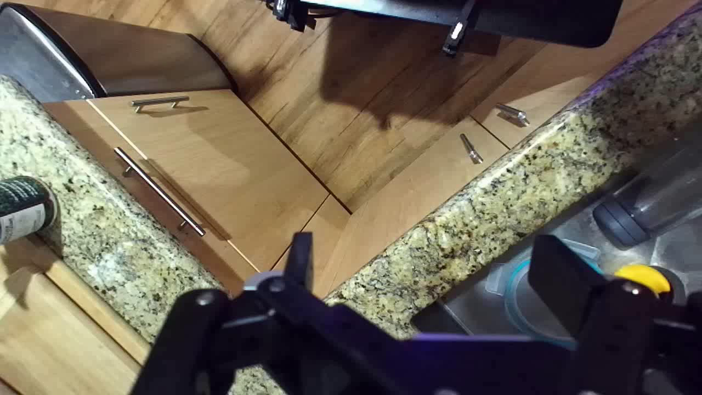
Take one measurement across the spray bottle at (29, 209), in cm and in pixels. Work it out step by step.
Actual size: about 8.8 cm
Endpoints: (29, 176), (29, 235)
Size in the image = 235 - 176 = 59 px
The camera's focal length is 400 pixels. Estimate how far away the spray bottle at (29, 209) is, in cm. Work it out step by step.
Depth = focal length * actual size / size in the image = 400 * 8.8 / 59 = 59.7 cm
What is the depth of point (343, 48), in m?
1.314
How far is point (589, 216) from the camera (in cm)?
54.4
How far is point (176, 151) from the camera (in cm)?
85.5
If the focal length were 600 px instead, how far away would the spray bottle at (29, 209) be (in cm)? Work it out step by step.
Depth = focal length * actual size / size in the image = 600 * 8.8 / 59 = 89.5 cm
